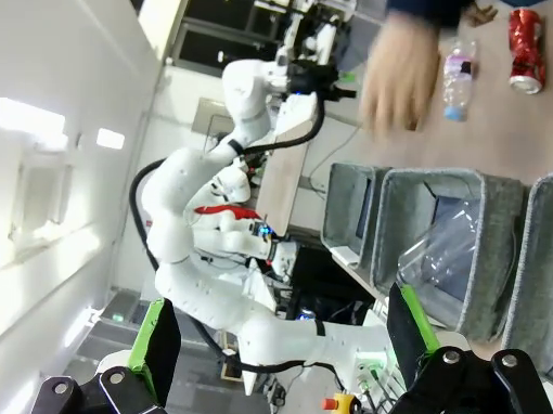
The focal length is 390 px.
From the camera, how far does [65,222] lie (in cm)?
323.5

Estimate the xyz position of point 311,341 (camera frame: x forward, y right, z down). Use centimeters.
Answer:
(95.2, 8.9, 33.7)

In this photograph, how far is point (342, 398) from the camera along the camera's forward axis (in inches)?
40.81

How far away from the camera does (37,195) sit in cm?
259.6

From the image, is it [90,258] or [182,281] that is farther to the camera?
[90,258]

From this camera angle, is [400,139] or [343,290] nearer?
[400,139]

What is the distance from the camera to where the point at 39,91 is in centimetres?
230.0

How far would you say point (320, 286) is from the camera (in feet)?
6.68

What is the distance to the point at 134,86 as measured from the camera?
173.62 inches

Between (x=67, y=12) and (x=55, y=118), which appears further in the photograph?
(x=55, y=118)

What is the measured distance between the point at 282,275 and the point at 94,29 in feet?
8.35

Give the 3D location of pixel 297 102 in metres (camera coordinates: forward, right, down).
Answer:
(2.370, 0.131, -0.639)

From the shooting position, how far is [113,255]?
5.26 m

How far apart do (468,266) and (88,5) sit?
3.17 m

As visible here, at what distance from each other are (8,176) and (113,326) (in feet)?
9.47

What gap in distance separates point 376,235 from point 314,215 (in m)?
2.12

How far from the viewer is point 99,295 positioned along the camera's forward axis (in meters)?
4.68

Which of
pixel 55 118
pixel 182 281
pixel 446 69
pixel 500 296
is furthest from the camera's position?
pixel 55 118

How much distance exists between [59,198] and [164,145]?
2461mm

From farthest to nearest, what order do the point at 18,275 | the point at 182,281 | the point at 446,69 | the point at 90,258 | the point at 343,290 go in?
the point at 90,258, the point at 18,275, the point at 343,290, the point at 182,281, the point at 446,69

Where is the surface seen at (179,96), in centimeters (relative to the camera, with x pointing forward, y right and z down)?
(526.1, -134.2, -153.1)

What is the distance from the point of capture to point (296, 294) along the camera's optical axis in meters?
2.31

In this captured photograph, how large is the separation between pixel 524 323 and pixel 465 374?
351 mm
